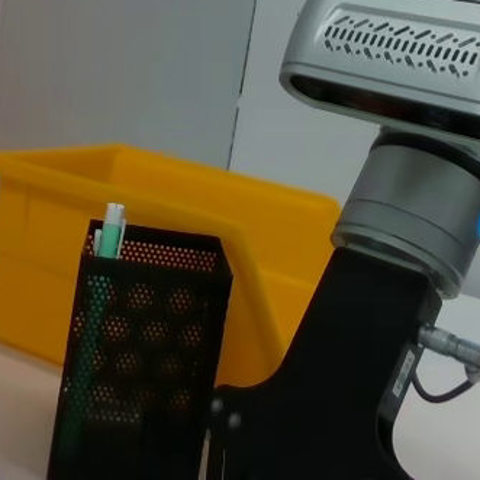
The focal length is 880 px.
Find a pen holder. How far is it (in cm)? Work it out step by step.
Location: (139, 357)
Edge pixels: (67, 347), (216, 370)
Size in the image = √((216 - 67)² + (370 - 347)²) = 151 px
True size ≈ 7.0 cm
Depth = focal length × true size / size in the image = 880 × 7.0 / 151 = 40.8 cm
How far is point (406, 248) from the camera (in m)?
0.339
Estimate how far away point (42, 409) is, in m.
0.486
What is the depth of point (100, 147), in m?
0.642
